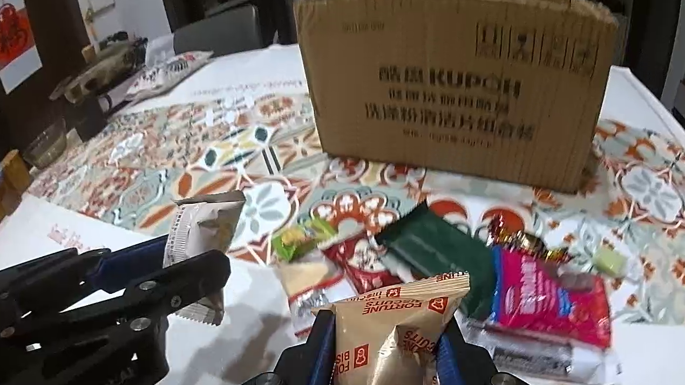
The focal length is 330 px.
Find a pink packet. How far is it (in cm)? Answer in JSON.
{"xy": [548, 304], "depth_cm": 15.9}
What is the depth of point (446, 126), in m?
0.244
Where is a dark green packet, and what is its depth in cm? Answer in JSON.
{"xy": [422, 239], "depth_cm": 21.7}
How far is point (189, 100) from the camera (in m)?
0.516
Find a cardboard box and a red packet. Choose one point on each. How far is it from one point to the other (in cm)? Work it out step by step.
Cardboard box: pixel (470, 78), depth ~ 20.6 cm
Red packet: pixel (353, 253), depth ~ 20.3 cm
Difference in the image plane ~ 14.1 cm
Depth difference = 20.6 - 20.3 = 0.3 cm
Distance = sqrt(difference in the image plane**2 + depth difference**2) = sqrt(14.1**2 + 0.3**2) = 14.1 cm
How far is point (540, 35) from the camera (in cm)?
16.5
